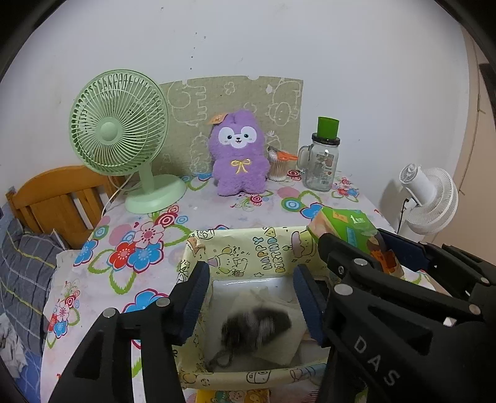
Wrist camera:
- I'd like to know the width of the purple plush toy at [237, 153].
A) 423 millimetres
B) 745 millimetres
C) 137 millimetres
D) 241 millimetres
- C)
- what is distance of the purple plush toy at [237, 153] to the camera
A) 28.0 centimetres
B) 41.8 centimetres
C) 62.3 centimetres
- B)
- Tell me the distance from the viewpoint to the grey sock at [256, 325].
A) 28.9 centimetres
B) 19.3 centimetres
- B)
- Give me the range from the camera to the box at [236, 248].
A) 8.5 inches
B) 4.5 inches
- A)
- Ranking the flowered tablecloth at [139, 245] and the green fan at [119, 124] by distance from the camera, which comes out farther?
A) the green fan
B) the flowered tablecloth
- B)
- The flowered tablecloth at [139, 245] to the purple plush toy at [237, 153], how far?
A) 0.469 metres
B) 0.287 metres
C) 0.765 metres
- B)
